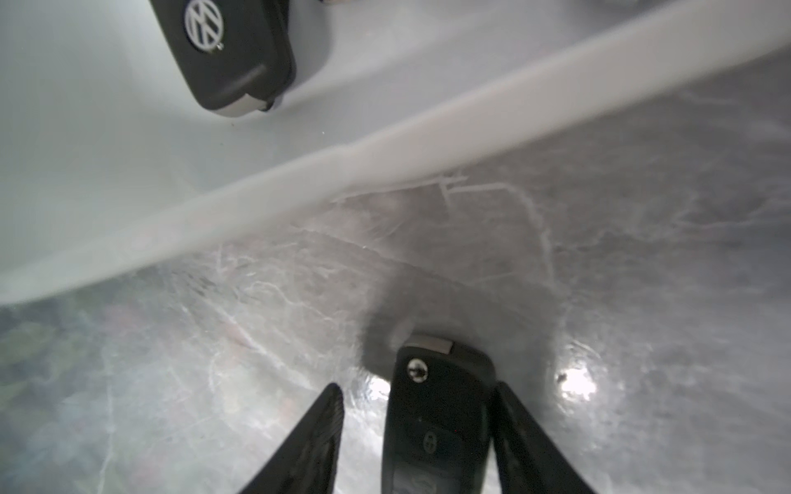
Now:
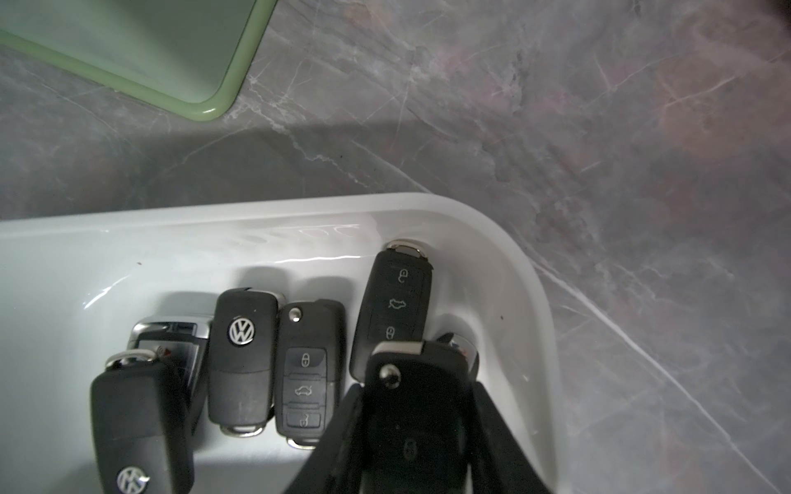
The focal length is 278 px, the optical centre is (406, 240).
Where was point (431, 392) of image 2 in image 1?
moved
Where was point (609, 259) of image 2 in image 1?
out of view
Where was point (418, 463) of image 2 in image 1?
moved
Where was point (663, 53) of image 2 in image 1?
out of view
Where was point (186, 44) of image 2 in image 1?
out of view
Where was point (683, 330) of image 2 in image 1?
out of view
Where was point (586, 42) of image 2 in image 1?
out of view
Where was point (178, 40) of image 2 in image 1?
out of view
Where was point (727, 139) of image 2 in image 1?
out of view
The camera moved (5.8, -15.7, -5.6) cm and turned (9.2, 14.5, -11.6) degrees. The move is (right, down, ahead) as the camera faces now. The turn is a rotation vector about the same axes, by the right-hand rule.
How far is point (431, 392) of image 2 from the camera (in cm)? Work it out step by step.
Match in image 1: it moved, so can't triangulate
Estimated depth ≈ 7.6 cm
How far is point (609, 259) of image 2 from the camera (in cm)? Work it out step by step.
Match in image 1: out of view, so can't triangulate
Estimated depth ≈ 16.3 cm
